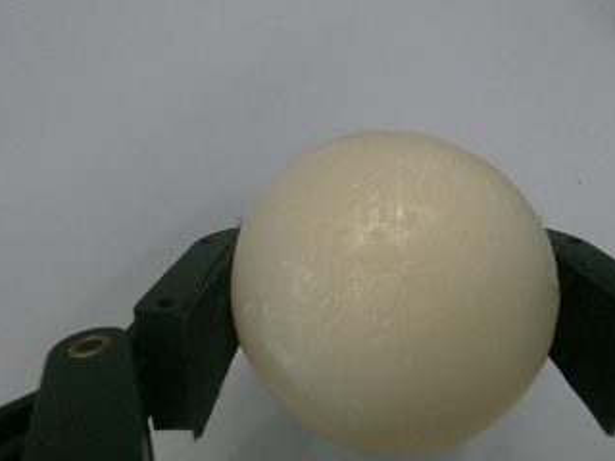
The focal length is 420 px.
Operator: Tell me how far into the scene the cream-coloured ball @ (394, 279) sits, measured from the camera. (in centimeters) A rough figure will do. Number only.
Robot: 7
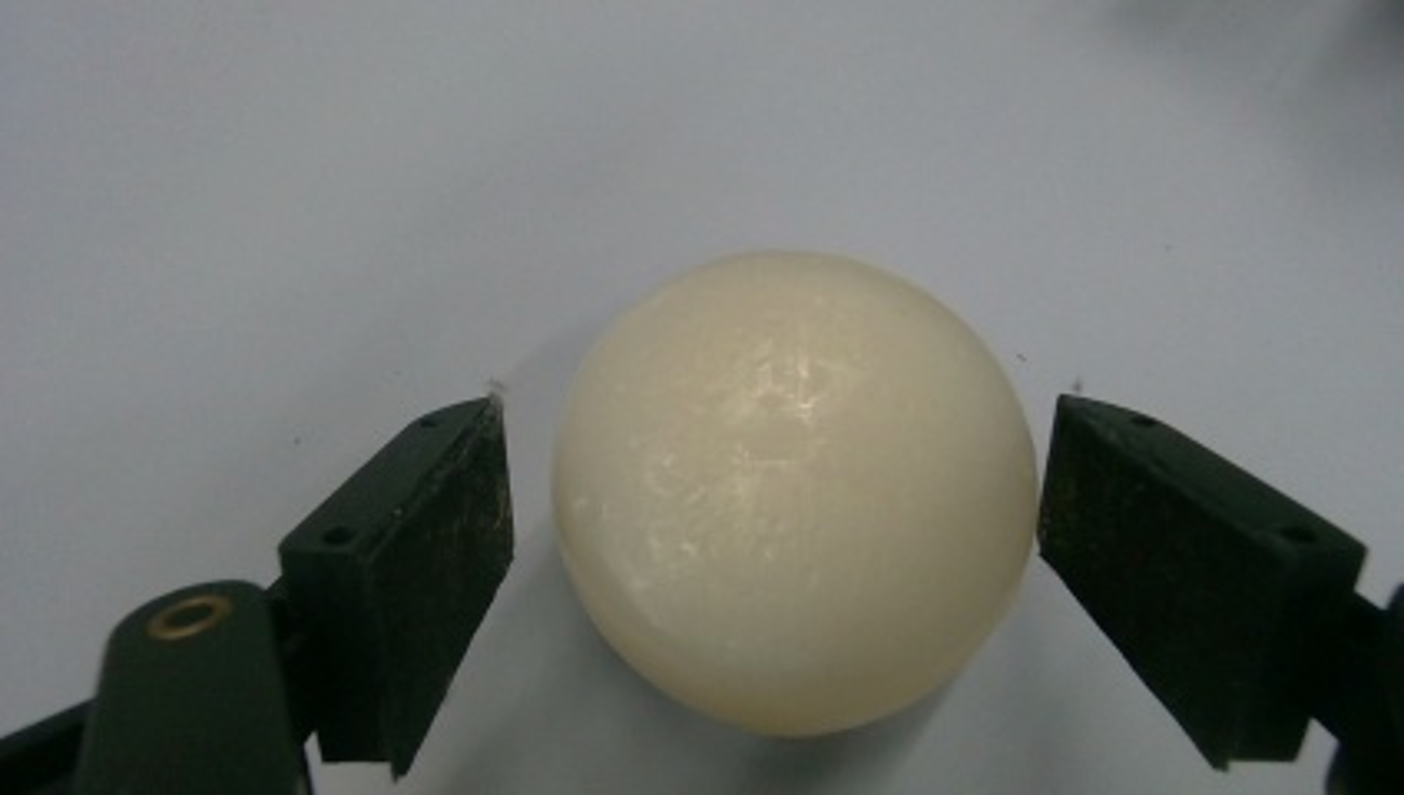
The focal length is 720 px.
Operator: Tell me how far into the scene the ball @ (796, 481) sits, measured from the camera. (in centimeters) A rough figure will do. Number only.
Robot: 9
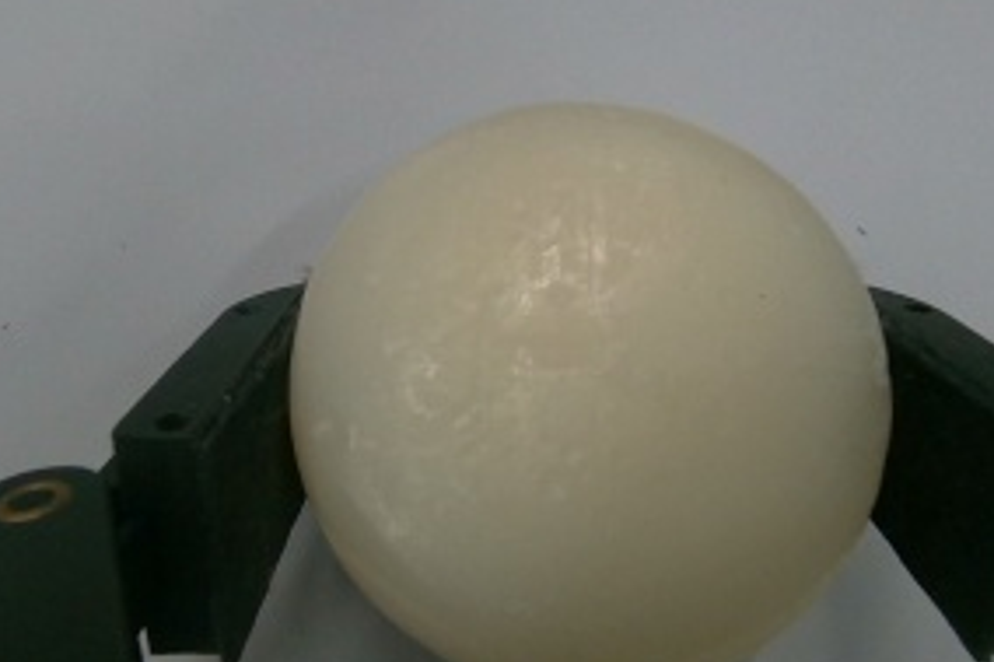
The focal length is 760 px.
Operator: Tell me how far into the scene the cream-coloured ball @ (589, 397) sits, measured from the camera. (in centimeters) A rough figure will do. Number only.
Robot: 7
